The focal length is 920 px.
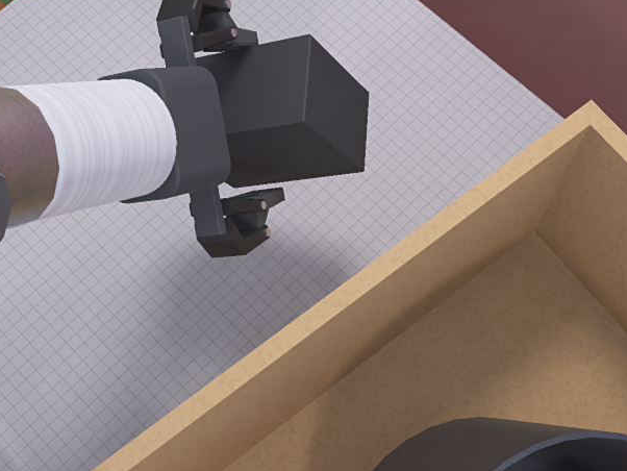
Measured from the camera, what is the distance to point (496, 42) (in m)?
0.963

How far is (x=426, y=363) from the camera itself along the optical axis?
63.4 cm

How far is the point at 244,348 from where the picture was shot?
647mm

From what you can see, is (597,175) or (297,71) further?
(597,175)

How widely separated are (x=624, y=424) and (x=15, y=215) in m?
0.441

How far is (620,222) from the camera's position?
21.54 inches

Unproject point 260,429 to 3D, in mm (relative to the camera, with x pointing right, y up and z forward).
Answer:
(-34, -125, 588)

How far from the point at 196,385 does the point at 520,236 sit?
0.249 metres

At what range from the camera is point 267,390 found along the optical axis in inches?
20.09

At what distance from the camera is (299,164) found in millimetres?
535

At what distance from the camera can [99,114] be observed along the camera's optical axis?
37.5 centimetres

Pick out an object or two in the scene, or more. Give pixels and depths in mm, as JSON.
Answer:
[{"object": "box", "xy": [289, 112], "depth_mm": 485}]

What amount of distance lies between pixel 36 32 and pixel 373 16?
27.0 cm

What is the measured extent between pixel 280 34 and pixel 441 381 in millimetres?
304

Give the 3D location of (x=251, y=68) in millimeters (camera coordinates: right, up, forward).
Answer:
(-34, 92, 507)

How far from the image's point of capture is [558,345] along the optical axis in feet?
2.081
